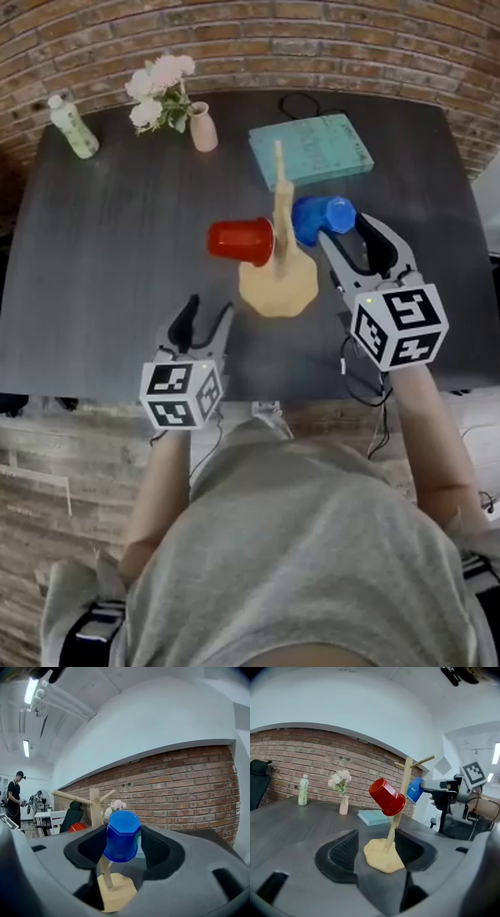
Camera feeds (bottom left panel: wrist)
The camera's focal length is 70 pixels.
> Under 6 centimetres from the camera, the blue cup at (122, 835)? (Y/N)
N
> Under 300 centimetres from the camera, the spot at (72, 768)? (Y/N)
Y
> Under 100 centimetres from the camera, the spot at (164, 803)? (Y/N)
Y
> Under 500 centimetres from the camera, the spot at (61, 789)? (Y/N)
Y
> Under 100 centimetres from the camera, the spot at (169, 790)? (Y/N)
Y
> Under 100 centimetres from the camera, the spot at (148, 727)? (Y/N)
Y
